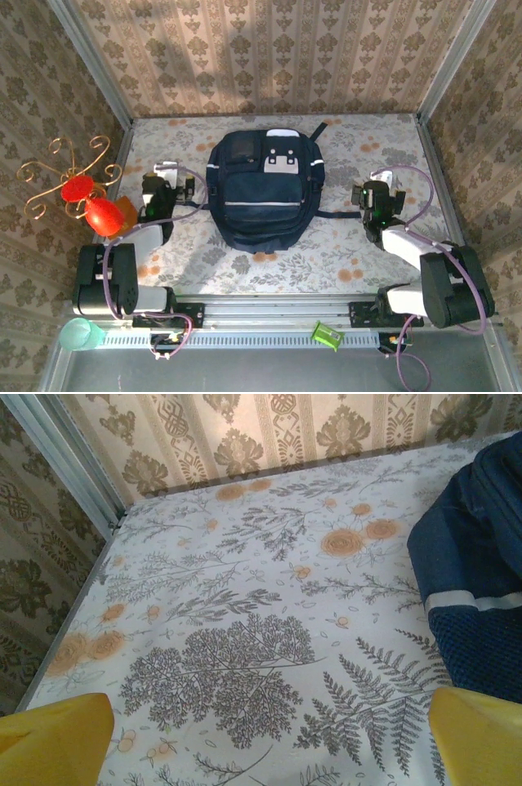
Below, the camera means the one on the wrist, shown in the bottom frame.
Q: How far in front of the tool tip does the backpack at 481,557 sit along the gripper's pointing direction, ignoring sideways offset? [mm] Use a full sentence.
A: Ignoring sideways offset, the backpack at 481,557 is ahead of the fingertips along the gripper's pointing direction by 133 millimeters.
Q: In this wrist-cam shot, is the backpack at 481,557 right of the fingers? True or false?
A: true
